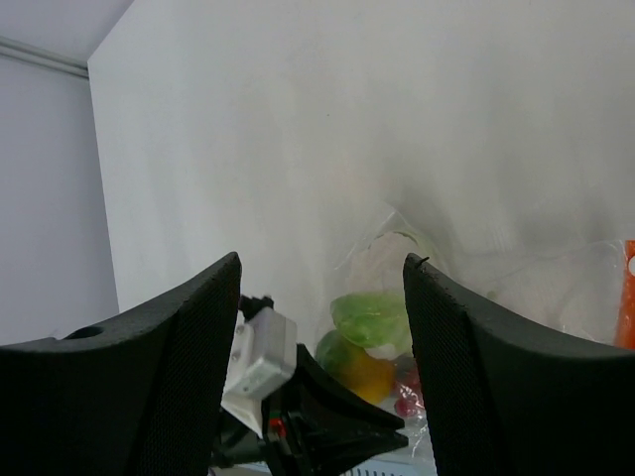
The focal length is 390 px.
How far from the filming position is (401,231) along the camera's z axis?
1.340ft

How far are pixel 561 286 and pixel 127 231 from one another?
0.756 meters

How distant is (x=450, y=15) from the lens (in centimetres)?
37.2

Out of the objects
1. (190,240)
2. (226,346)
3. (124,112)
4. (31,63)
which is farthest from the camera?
(31,63)

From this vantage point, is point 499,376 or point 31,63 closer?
point 499,376

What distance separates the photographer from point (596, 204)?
308 millimetres

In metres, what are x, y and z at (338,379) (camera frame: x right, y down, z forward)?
(0.016, 0.135, 0.376)

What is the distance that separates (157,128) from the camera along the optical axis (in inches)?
27.61

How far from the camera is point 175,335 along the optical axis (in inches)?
3.49

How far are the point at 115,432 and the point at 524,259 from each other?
35.1 cm

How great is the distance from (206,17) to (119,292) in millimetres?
565

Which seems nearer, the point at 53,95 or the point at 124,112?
the point at 124,112

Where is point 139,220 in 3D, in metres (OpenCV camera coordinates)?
(-0.355, -0.038, 0.750)

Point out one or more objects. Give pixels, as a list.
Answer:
- bag (437, 258)

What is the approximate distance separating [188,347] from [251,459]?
23.0 cm

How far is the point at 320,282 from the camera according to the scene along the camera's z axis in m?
0.477

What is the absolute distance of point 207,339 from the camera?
0.326 ft

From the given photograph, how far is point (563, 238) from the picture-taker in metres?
0.323
